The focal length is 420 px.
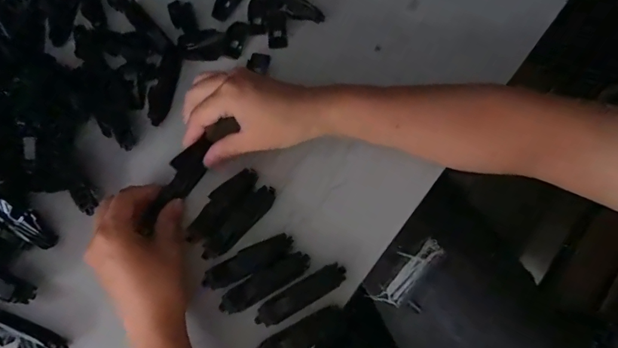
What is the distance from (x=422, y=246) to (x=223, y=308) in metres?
0.233

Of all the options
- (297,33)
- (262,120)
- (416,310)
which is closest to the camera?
(262,120)

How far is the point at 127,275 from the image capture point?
29.3 cm

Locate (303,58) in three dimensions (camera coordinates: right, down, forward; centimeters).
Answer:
(-0.7, -11.4, 41.7)

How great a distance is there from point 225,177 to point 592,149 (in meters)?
0.275

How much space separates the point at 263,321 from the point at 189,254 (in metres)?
0.082

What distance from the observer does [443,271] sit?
45.9cm

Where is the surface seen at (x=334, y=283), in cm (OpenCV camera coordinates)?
(2.0, 9.0, 35.4)

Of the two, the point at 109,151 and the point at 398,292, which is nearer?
the point at 109,151

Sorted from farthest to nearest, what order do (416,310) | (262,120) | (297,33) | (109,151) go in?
(416,310) > (297,33) > (109,151) > (262,120)

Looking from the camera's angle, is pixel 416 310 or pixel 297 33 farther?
pixel 416 310

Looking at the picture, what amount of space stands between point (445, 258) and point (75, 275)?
0.365 meters

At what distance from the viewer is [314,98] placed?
344mm

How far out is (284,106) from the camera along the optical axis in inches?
13.35

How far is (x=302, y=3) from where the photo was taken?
0.420 metres

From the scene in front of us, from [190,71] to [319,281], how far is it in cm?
23.3

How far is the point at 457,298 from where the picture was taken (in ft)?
1.478

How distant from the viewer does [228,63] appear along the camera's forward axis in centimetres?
40.9

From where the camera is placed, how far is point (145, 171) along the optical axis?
365 millimetres

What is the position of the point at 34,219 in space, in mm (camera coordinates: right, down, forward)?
(-241, 40, 347)

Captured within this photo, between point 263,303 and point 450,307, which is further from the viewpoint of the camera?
point 450,307

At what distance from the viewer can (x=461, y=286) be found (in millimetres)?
453

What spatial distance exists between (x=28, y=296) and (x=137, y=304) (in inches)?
4.57
